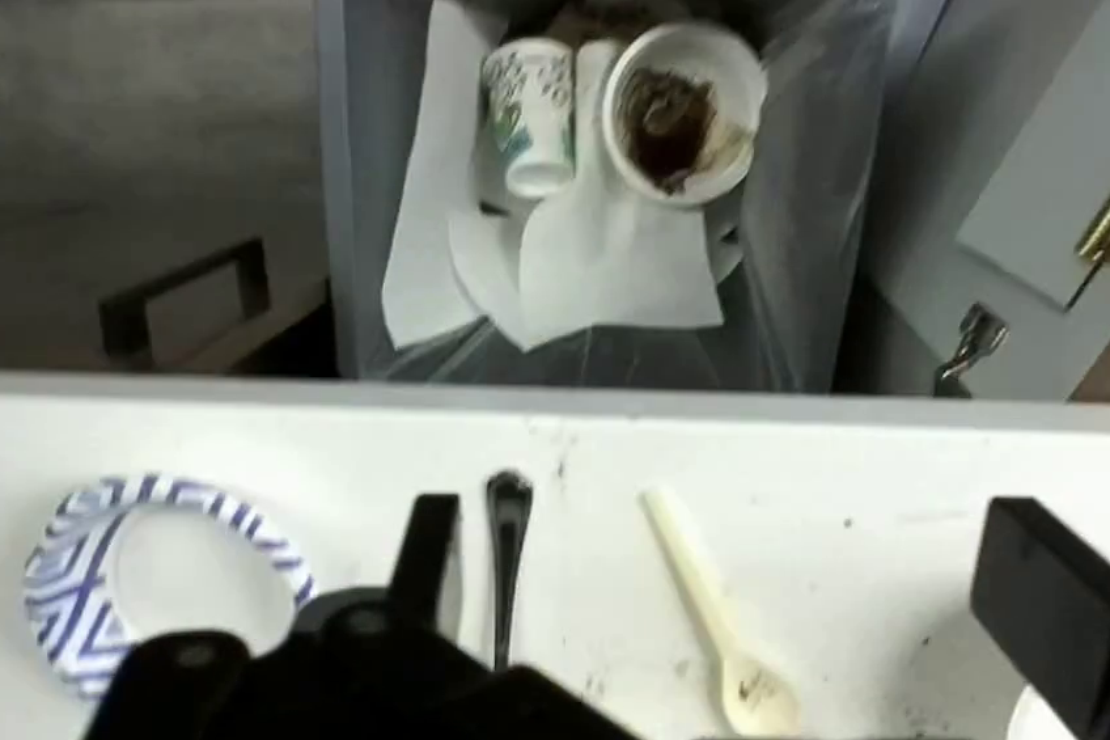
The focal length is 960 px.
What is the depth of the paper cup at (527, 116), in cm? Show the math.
True size: about 13.7 cm
Opposite edges: (527, 38), (529, 198)
Size in pixels = sqrt((529 - 527)^2 + (198 - 38)^2) = 160 px
Distance from the camera = focal length * true size / size in pixels = 960 * 13.7 / 160 = 82.2 cm
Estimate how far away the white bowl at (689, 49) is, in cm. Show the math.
True size: about 15.6 cm
Opposite edges: (662, 201), (699, 23)
Size in pixels = sqrt((699 - 662)^2 + (201 - 23)^2) = 182 px
Distance from the camera = focal length * true size / size in pixels = 960 * 15.6 / 182 = 82.3 cm
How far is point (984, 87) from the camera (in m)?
0.706
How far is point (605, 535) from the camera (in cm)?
45.4
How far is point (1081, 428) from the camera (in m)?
0.410
